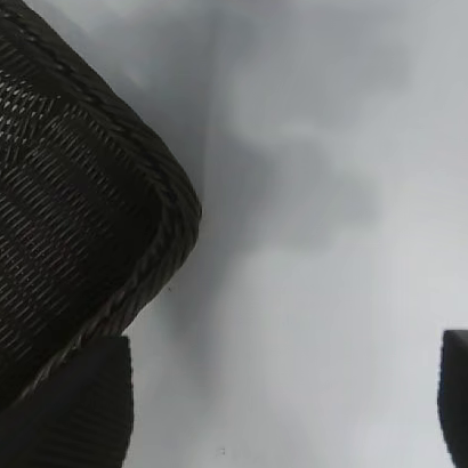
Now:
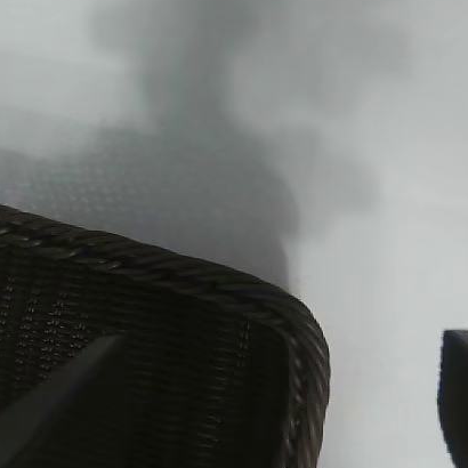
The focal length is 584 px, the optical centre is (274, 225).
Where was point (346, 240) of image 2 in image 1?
[350, 260]
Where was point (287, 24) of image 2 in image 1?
[290, 48]
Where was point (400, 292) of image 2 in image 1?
[403, 313]
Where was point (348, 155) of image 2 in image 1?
[351, 176]
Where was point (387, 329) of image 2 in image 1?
[391, 350]
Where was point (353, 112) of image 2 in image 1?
[356, 134]
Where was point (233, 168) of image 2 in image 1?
[237, 189]
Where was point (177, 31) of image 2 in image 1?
[183, 55]
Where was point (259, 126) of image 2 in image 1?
[263, 147]
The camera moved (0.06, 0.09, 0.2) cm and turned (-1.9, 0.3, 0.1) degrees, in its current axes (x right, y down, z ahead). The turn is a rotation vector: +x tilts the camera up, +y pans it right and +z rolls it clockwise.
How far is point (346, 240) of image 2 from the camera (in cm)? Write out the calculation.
Same point in image 1: (350, 260)
Lens distortion: small
Without the rotation = (350, 260) rotated by (1.9, -0.3, -0.1) degrees = (347, 240)
Disparity in x = 347 − 346 = 1 px, too small to triangulate
Estimated depth ≈ 35.0 cm
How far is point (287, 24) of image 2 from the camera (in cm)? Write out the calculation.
Same point in image 1: (290, 48)
Lens distortion: small
Without the rotation = (290, 48) rotated by (1.9, -0.3, -0.1) degrees = (287, 27)
Disparity in y = 27 − 24 = 3 px, too small to triangulate
Estimated depth ≈ 37.3 cm
